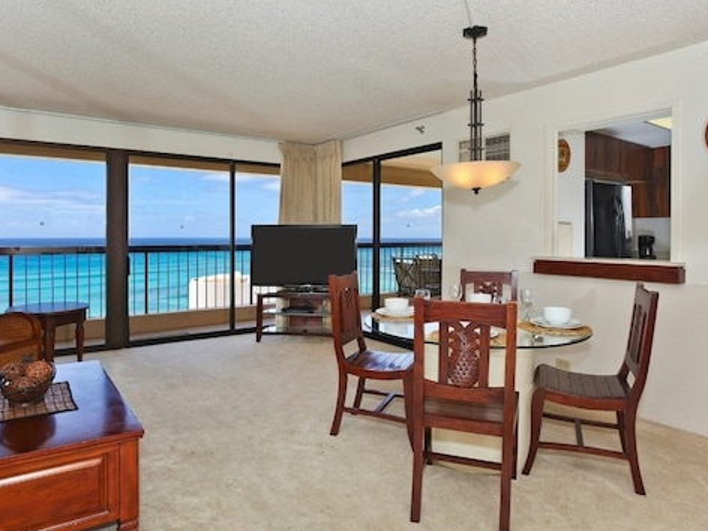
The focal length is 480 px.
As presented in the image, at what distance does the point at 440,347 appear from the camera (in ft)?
6.84

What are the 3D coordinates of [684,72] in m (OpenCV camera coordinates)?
(2.12, -1.24, 3.18)

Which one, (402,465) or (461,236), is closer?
(402,465)

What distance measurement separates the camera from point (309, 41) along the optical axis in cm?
304

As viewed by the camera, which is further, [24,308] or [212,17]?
[24,308]

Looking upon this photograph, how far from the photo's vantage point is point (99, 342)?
5.39 m

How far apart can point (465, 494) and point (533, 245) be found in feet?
7.78

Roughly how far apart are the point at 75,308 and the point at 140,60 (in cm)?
226

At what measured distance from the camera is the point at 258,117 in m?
4.97

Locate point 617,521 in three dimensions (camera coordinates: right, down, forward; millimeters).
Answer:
(1119, 1090, 2128)

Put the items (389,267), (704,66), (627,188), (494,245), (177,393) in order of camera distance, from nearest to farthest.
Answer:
(704,66), (177,393), (494,245), (627,188), (389,267)

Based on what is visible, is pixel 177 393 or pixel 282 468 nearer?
pixel 282 468

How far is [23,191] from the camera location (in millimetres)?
8096

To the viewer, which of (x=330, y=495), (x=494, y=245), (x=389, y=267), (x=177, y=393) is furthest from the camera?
(x=389, y=267)

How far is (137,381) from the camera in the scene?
399cm

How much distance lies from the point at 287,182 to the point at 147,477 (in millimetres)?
4332

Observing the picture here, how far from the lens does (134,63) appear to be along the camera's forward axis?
338 cm

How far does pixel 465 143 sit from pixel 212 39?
2551mm

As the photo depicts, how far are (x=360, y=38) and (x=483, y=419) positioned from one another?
2.33 m

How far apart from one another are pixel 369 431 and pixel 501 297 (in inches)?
46.5

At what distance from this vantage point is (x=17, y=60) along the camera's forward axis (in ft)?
10.8

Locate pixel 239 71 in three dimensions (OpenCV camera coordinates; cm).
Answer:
(-86, -146, 358)

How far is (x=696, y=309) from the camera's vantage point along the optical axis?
3167mm
